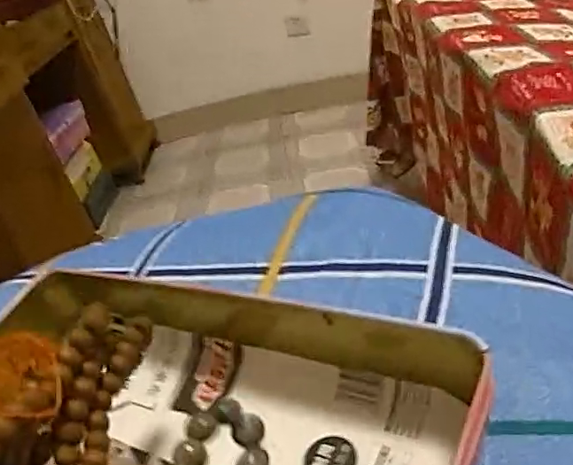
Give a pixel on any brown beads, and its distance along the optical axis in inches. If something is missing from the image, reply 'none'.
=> (77, 430), 5.5 inches
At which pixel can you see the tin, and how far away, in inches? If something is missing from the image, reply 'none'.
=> (300, 324), 7.4 inches
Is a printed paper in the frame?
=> yes
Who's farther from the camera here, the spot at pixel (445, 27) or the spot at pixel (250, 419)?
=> The spot at pixel (445, 27) is the farther one.
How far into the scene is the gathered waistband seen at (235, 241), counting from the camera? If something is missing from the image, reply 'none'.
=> none
